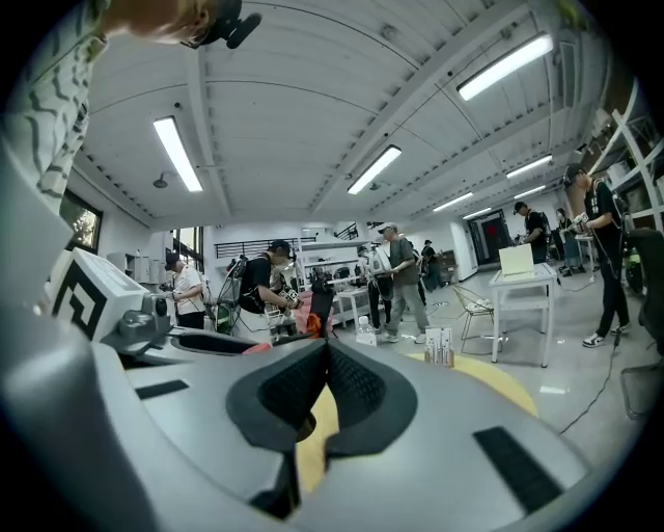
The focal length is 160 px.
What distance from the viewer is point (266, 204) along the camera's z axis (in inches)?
124.39

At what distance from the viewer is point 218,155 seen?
158.0cm

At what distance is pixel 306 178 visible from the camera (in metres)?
2.576

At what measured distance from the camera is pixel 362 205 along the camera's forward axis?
158.73 inches

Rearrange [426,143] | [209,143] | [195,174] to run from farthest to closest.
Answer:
[426,143] > [195,174] > [209,143]

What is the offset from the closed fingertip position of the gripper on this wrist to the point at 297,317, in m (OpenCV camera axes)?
(-0.567, 0.828, 2.375)

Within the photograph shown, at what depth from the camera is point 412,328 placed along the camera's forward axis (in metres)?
2.348

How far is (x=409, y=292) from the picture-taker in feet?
6.326

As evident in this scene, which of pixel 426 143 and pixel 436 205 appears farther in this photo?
pixel 436 205

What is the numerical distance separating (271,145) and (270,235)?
3.819m

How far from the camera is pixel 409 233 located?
4.934m

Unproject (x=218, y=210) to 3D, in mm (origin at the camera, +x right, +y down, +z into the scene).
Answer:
(-2456, -1158, 2868)

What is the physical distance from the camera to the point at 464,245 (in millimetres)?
4457

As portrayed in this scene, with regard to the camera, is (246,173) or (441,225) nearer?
(246,173)

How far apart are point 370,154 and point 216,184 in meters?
2.415

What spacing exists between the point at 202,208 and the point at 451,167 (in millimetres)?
5064

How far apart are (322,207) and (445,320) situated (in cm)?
359.2

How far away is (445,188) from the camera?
3363 millimetres

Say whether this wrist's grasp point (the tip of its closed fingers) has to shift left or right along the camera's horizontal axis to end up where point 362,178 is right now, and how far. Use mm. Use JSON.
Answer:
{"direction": "right", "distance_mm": 481}

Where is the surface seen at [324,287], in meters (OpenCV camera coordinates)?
(-0.082, 0.242, 1.611)

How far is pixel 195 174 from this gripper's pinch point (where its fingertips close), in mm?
2363

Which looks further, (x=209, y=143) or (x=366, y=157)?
(x=366, y=157)

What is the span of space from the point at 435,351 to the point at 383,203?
4272 mm

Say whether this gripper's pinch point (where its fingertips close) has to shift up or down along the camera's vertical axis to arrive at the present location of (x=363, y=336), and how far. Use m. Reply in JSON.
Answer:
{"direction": "down", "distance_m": 0.174}

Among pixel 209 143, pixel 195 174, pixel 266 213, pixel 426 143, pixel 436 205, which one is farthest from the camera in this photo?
pixel 436 205

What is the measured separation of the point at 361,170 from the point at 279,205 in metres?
1.922

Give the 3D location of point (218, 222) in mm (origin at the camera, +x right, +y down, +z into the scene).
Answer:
(-2433, -880, 2882)
